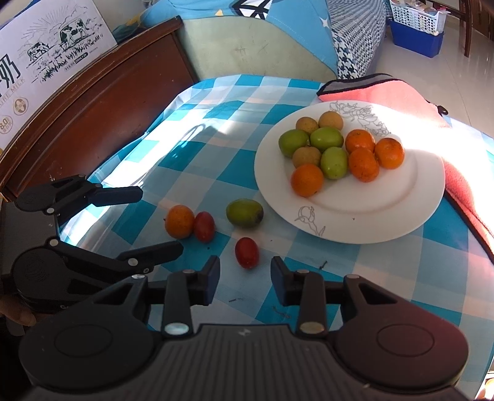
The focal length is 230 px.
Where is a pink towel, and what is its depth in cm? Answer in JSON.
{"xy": [397, 89], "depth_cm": 22.9}
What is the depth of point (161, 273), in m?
0.214
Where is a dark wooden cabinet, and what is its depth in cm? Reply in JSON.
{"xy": [93, 101], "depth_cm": 30.0}
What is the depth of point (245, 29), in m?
0.326
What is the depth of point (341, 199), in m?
0.195
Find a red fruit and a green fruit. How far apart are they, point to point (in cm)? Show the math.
Red fruit: pixel (204, 226), depth ≈ 21.1 cm
Green fruit: pixel (244, 212), depth ≈ 19.8 cm
Gap across the image ≈ 4.0 cm
Depth gap = 21.1 − 19.8 = 1.3 cm
Total distance = √(gap across the image² + depth gap²) = √(4.0² + 1.3²) = 4.2 cm
